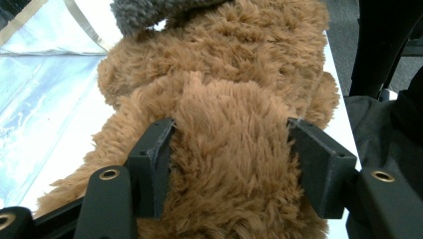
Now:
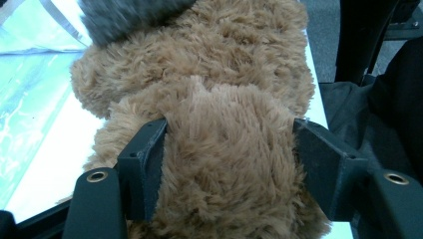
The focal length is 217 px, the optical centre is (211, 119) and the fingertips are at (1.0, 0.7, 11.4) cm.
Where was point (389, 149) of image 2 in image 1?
[418, 168]
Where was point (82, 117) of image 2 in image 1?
[98, 119]
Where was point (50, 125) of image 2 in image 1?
[66, 127]
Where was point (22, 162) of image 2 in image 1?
[35, 164]
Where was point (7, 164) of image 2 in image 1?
[19, 166]
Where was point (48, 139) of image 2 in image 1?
[63, 141]
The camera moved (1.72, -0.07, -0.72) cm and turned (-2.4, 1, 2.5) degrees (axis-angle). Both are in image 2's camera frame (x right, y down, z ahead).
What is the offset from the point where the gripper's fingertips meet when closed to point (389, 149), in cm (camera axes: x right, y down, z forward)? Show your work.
Match in image 1: (418, 168)
Lens distortion: small
Corrected for the turn = (418, 168) rotated by (2.4, -1, -2.5) degrees = (411, 149)
Parallax in x = 411 - 389 = 22 px
Pixels from centre = 411 - 211 = 200 px
Depth = (focal length * move right - pixels from centre * move ahead) / parallax = (217 * 1.72 - 200 * (-0.72)) / 22 = (373.24 - (-144)) / 22 = 517.24 / 22 = 23.5 cm
Right of the camera ~ 19.5 cm
Down from the camera ~ 3.3 cm
From the fingertips = (right, down, depth) - fingertips = (19.5, 3.3, 23.5) - (1.0, 0.7, 11.4) = (18.5, 2.6, 12.1) cm
Between the fingers? no
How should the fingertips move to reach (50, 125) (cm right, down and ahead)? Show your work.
Match in image 1: (66, 127)
Lens distortion: small
Corrected for the turn = (66, 127) rotated by (2.4, -1, -2.5) degrees = (61, 124)
Parallax in x = 61 - 50 = 11 px
Pixels from centre = 61 - 211 = -150 px
Depth = (focal length * move right - pixels from centre * move ahead) / parallax = (217 * 1.72 - (-150) * (-0.72)) / 11 = (373.24 - 108) / 11 = 265.24 / 11 = 24.1 cm
Right of the camera ~ -18.1 cm
Down from the camera ~ 0.7 cm
From the fingertips = (right, down, depth) - fingertips = (-18.1, 0.7, 24.1) - (1.0, 0.7, 11.4) = (-19.1, 0.0, 12.7) cm
Between the fingers? no
